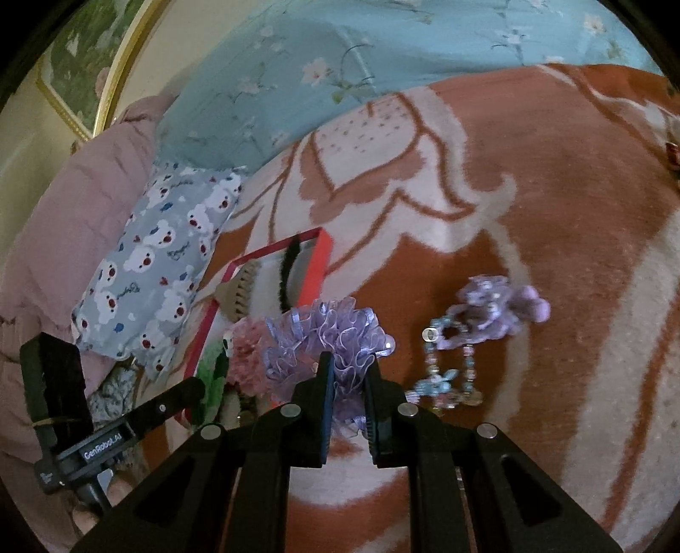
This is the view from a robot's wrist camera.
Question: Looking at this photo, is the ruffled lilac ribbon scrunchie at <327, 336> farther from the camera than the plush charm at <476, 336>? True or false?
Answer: false

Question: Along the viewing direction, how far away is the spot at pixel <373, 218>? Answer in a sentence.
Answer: The camera is 31.3cm from the spot at pixel <373, 218>.

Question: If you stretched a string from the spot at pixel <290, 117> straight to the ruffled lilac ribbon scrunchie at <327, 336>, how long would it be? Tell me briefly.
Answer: approx 49.0cm

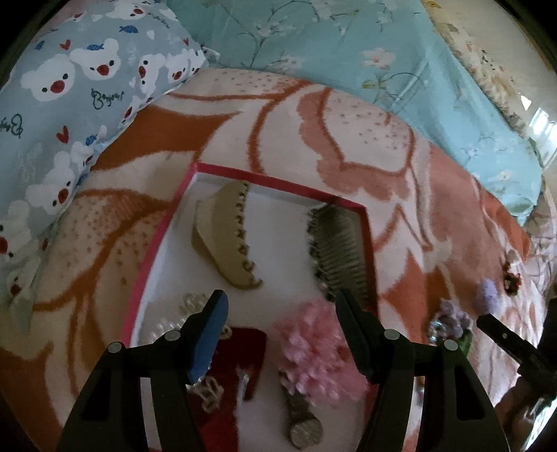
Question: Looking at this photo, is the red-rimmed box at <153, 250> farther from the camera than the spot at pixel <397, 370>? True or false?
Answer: true

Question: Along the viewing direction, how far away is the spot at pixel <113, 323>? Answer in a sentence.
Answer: The camera is 15.1cm from the spot at pixel <113, 323>.

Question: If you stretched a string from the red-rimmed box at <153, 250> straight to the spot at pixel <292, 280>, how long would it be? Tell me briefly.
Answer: approx 14.4cm

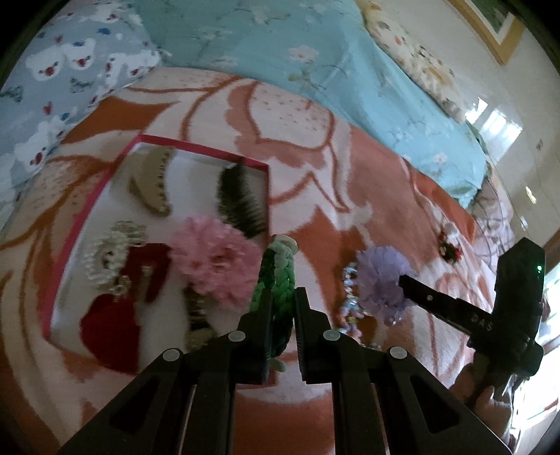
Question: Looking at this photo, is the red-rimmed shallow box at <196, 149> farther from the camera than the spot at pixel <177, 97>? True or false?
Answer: false

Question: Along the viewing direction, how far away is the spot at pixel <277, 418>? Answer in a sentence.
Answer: The camera is 16.8cm from the spot at pixel <277, 418>.

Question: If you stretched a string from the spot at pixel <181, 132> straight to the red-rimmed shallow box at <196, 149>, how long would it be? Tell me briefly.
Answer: approx 6.6cm

